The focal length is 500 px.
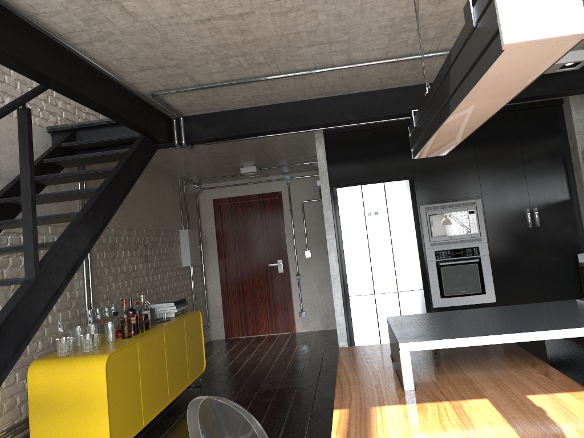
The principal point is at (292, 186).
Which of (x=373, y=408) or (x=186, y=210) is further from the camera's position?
(x=186, y=210)

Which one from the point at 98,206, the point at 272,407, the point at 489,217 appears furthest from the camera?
the point at 489,217

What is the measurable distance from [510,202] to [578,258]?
0.75 meters

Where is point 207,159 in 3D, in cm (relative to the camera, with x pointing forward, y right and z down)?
(609, -102, -32)

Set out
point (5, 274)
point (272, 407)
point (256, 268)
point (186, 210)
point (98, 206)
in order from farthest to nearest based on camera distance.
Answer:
point (256, 268)
point (186, 210)
point (272, 407)
point (5, 274)
point (98, 206)

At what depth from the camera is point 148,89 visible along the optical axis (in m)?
3.33

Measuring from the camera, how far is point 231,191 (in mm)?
8168

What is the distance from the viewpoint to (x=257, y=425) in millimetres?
1619

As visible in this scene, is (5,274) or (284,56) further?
(5,274)

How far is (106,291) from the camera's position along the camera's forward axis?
4811 millimetres

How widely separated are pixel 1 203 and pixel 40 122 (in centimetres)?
113

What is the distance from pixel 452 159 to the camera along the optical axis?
4.93 m

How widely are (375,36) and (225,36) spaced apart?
2.78ft

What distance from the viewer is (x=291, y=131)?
4007 mm

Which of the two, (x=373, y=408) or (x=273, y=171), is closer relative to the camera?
(x=373, y=408)

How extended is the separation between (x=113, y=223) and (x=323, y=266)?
372 centimetres

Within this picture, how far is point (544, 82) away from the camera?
3778mm

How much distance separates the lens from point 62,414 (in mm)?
3302

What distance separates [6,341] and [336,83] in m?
2.57

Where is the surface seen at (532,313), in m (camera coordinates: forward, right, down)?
(2.36, 1.13, 0.60)

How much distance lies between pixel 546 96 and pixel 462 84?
3.18m

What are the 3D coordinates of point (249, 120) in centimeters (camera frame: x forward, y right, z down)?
(400, -34, -52)

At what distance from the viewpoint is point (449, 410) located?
177cm
